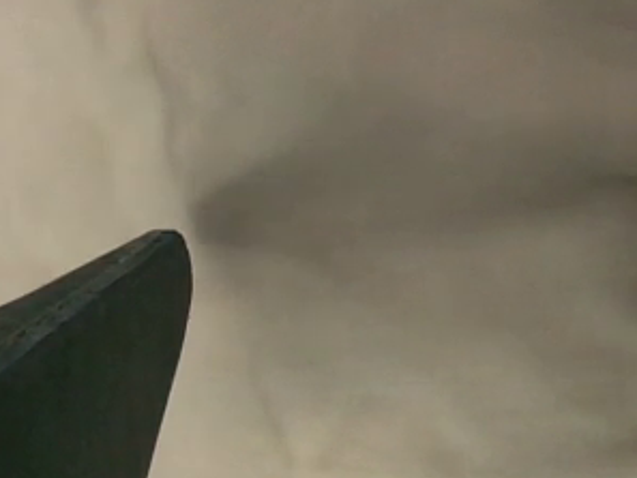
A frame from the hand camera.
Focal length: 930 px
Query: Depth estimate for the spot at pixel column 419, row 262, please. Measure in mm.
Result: Around 156 mm.
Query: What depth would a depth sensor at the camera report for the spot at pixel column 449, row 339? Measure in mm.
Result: Around 161 mm.
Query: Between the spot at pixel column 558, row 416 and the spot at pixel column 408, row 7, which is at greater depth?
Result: The spot at pixel column 558, row 416.
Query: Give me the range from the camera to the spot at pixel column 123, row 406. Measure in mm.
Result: Around 127 mm.
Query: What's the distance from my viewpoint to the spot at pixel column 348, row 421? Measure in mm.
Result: Around 175 mm.
